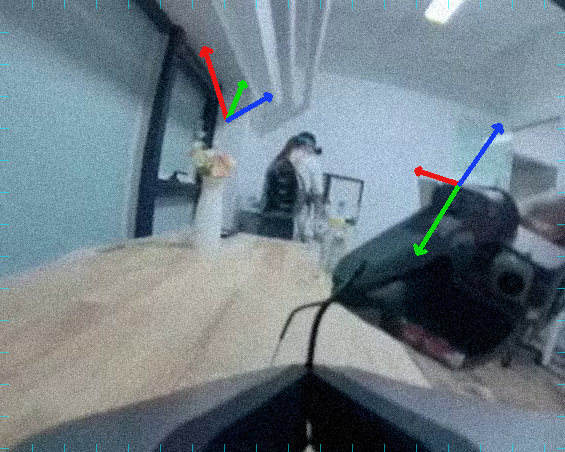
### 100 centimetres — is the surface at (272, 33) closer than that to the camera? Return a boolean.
false

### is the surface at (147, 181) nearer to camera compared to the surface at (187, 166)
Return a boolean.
true

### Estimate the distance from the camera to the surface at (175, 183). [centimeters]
approx. 194 centimetres

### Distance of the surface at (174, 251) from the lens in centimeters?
approx. 83 centimetres

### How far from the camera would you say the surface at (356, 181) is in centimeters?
approx. 287 centimetres

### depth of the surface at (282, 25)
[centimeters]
approx. 162 centimetres

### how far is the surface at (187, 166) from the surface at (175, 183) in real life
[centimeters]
approx. 33 centimetres

